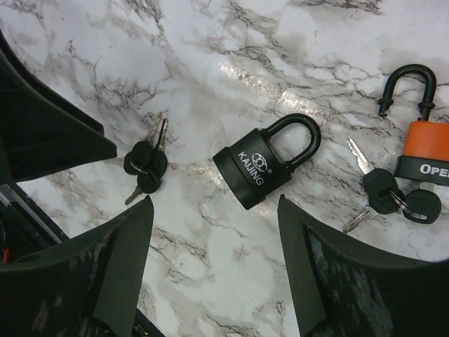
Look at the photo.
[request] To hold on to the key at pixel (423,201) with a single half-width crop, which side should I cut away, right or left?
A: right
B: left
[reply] B
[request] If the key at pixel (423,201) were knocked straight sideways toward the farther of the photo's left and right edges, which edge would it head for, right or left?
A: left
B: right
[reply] A
